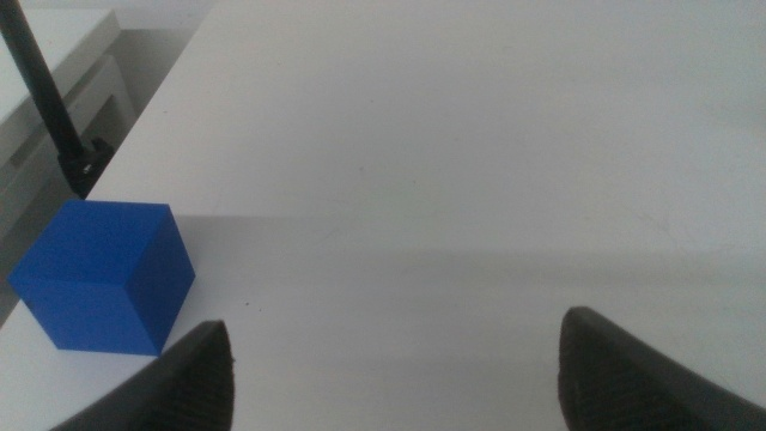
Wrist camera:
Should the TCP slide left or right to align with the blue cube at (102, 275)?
left
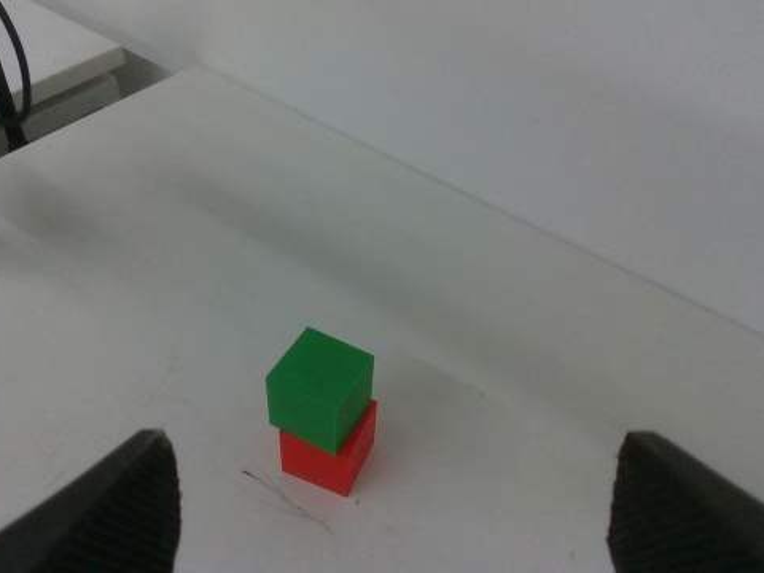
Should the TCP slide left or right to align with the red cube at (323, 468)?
left
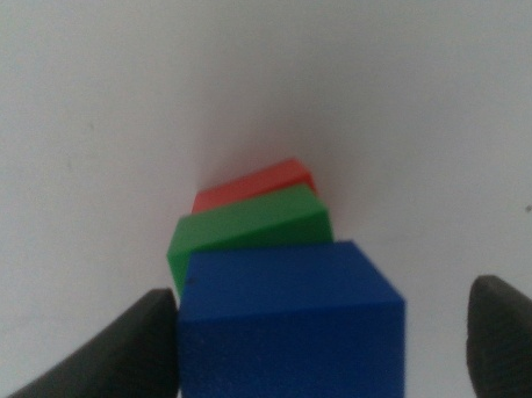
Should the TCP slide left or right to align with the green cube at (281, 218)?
left
